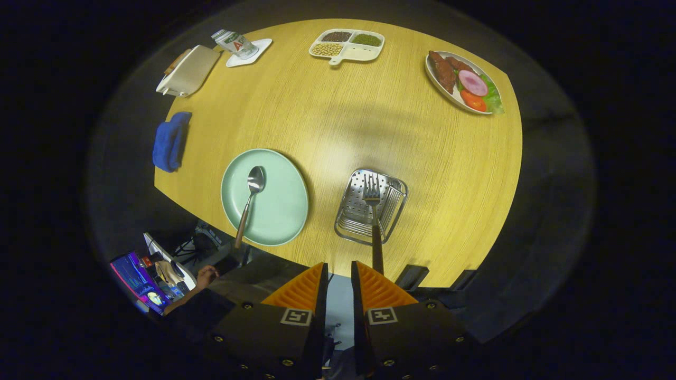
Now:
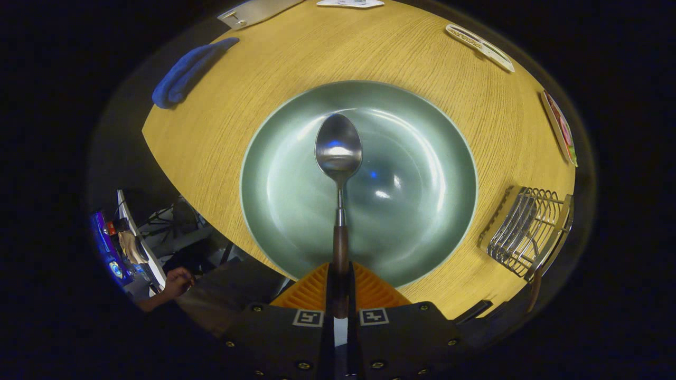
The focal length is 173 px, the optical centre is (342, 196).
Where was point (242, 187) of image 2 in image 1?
[224, 207]
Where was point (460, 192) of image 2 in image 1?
[304, 187]
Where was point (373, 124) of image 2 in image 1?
[261, 168]
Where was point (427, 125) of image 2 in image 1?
[281, 160]
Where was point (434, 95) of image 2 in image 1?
[287, 137]
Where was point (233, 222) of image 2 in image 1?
[228, 224]
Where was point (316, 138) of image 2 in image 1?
[243, 180]
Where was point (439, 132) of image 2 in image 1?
[286, 161]
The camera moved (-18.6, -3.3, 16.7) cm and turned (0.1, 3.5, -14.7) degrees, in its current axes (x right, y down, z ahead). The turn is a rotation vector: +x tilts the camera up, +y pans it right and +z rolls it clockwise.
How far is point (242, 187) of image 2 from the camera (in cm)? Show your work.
Same point in image 1: (224, 207)
Lens distortion: too large to triangulate
Depth by eye ~ 13.3 cm
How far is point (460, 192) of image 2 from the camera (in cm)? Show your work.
Same point in image 1: (304, 187)
Lens distortion: too large to triangulate
Depth by eye ~ 13.1 cm
